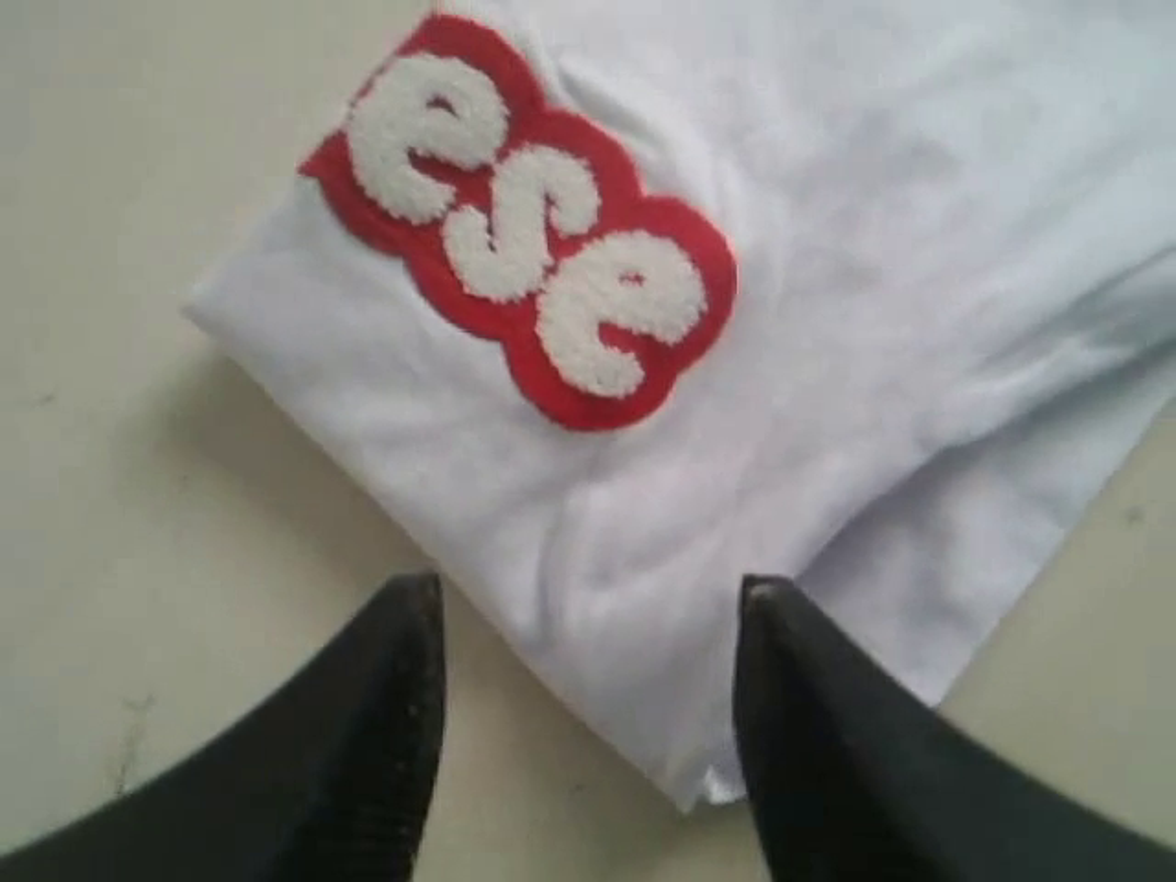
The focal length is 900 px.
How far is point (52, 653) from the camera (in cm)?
29.7
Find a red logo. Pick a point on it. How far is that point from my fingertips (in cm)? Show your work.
Where the fingertips would meet: pixel (597, 641), depth ≈ 12.0 cm
Red logo: pixel (517, 212), depth ≈ 27.3 cm
Ahead = object depth − fingertip depth = 27.3 − 12.0 = 15.3 cm
Right of the fingertips ≈ -2.2 cm
Down from the fingertips ≈ -8.9 cm
Distance = √(ahead² + right² + down²) = √(15.3² + (-2.2)² + (-8.9)²) = 17.8 cm
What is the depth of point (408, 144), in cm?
27.1
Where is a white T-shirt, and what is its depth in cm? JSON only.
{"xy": [664, 302], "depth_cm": 26.7}
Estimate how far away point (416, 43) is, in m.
0.28
